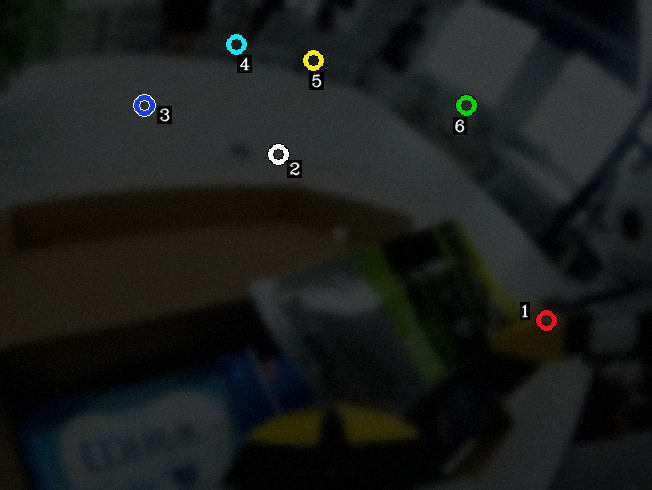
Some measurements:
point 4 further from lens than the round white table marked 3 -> Yes.
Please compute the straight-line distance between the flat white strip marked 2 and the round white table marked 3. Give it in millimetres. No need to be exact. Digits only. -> 270
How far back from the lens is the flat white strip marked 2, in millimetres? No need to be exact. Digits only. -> 490
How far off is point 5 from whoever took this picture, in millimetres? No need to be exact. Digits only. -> 2892
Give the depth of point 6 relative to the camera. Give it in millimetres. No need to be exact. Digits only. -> 4475
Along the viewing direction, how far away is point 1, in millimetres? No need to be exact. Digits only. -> 144
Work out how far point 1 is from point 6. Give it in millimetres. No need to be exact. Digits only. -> 5366
